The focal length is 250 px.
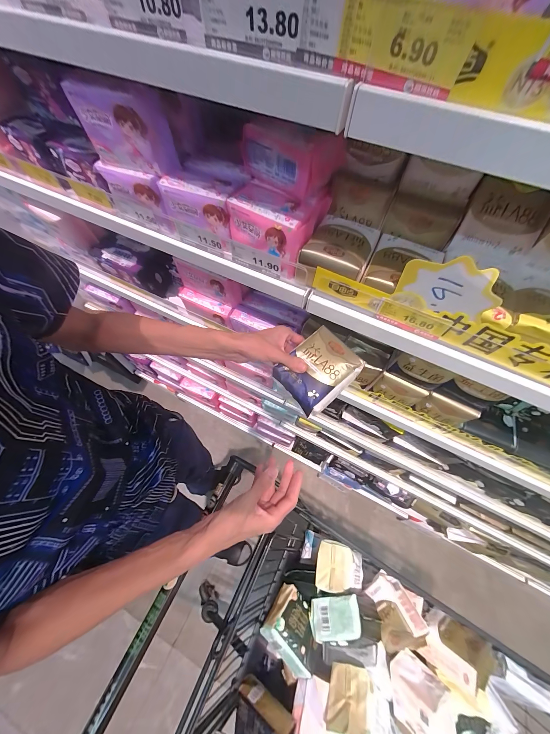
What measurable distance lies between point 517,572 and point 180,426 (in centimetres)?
142.7

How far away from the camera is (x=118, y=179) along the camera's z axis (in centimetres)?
38.7

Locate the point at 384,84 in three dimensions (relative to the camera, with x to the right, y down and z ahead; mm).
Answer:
(82, -211, 184)

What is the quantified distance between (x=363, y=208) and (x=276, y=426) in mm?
860

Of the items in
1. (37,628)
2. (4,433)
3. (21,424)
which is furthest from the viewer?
(37,628)

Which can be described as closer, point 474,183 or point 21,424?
point 21,424

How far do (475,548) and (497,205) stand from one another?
46.76 inches

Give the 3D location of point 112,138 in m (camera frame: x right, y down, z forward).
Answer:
(-0.226, -0.319, 0.343)

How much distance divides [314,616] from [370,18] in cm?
86.0

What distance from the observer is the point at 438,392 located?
1.501 ft

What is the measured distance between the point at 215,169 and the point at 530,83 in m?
0.370

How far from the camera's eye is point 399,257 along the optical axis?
0.334 m

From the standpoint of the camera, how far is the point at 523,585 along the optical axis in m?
1.016

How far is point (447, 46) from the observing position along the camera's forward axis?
0.525 ft

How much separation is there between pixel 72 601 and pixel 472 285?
57.7 cm

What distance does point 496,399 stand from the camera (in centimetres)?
40.3

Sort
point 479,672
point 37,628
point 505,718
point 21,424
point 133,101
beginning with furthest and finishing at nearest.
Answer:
point 505,718, point 479,672, point 133,101, point 37,628, point 21,424

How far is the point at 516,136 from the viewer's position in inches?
6.43

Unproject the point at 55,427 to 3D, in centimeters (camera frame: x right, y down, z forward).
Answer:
(-22.2, 6.1, 24.9)

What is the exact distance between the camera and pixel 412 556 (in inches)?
45.25

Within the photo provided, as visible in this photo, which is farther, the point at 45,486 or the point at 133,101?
the point at 133,101

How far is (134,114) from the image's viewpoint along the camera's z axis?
1.016 ft

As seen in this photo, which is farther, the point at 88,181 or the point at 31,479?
the point at 88,181
